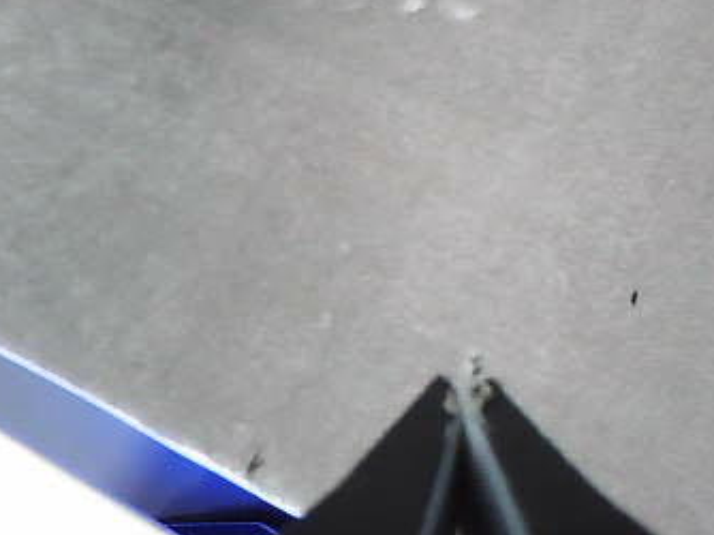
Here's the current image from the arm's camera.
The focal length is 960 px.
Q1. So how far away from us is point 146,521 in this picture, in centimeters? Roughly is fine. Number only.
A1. 38

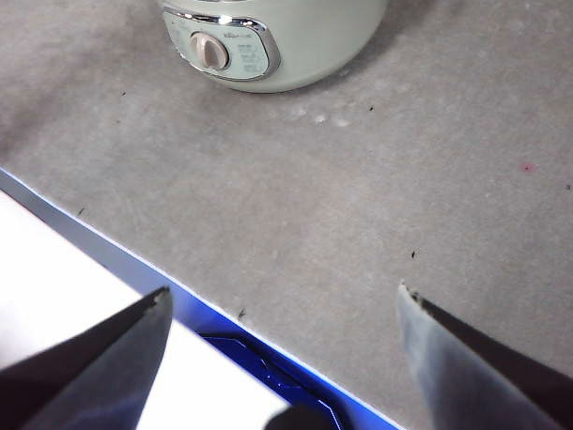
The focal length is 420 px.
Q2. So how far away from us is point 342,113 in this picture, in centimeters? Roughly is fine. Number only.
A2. 45

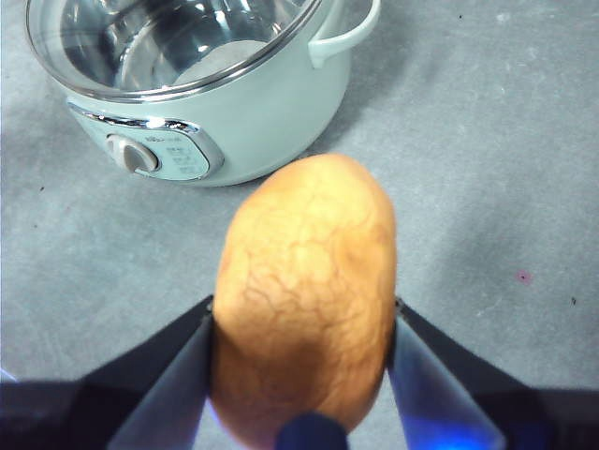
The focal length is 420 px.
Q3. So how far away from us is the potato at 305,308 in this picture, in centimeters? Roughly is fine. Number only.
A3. 9

